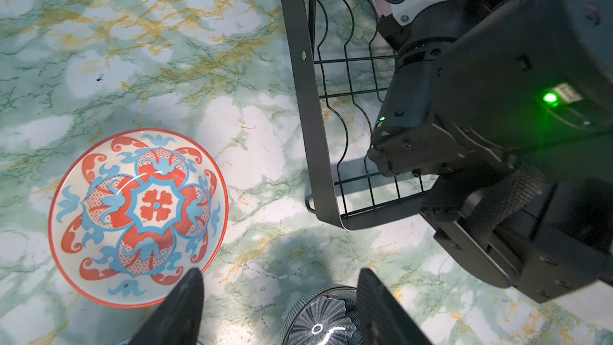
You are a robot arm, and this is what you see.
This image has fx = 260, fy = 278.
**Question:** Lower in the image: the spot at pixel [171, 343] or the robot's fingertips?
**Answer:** the spot at pixel [171, 343]

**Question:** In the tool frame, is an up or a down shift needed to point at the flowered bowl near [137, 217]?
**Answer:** down

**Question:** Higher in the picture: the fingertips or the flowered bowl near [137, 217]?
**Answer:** the flowered bowl near [137, 217]

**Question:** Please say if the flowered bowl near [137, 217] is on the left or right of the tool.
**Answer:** left

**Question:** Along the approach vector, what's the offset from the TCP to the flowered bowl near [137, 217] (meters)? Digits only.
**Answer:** 0.120

